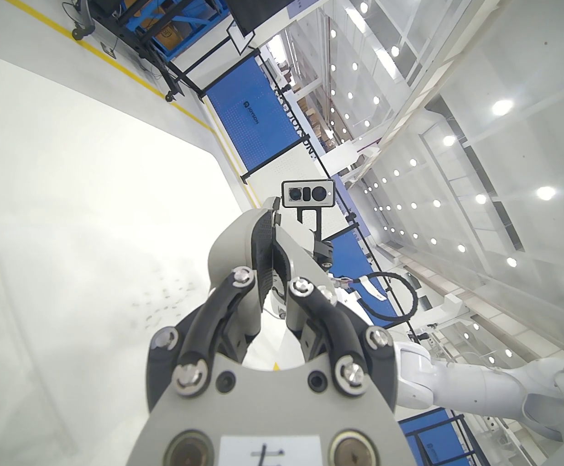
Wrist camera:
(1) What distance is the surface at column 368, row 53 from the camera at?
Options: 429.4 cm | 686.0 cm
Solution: 429.4 cm
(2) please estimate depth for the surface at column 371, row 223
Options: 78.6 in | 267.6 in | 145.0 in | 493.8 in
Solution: 267.6 in
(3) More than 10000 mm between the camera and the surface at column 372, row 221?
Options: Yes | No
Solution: No
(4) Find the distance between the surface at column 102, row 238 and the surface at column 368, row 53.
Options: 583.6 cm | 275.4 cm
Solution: 583.6 cm
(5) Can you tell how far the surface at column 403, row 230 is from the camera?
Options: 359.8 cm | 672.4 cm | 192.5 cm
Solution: 672.4 cm
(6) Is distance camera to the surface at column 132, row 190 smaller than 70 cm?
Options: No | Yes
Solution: Yes
